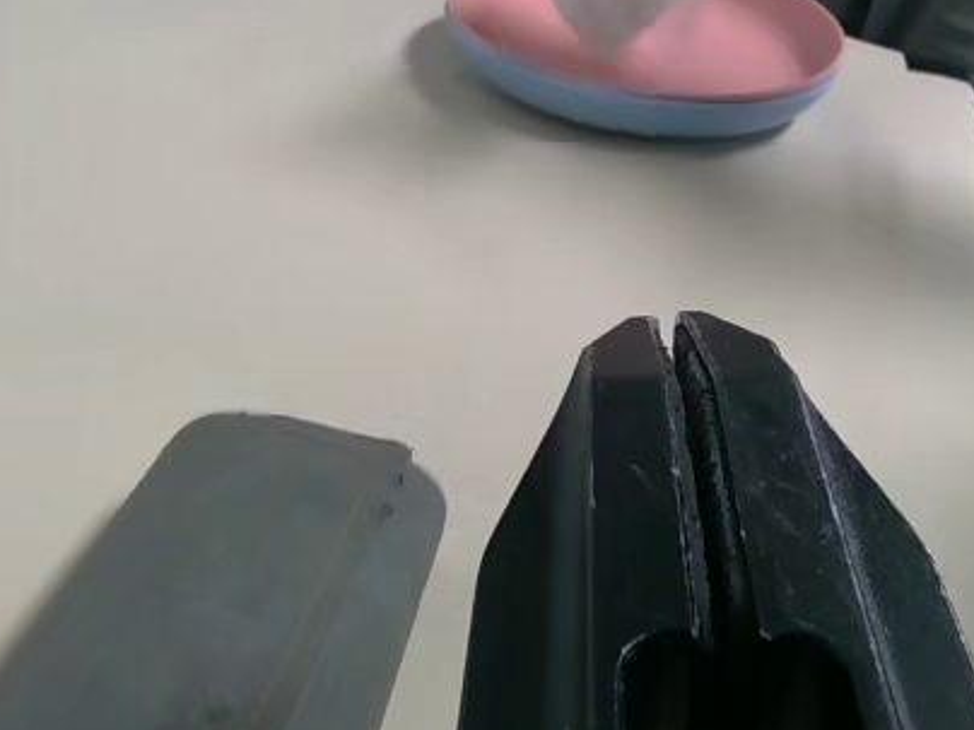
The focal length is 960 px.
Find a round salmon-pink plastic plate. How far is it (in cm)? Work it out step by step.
Location: (736, 59)
Edge pixels: (451, 28), (835, 67)
Apparent size = √((835 - 451)² + (67 - 28)²) = 386 px
True size ≈ 18.5 cm
Distance = focal length · true size / apparent size = 960 · 18.5 / 386 = 46.0 cm
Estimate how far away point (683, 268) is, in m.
0.33
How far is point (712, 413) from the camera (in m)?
0.07
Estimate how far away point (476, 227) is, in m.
0.33
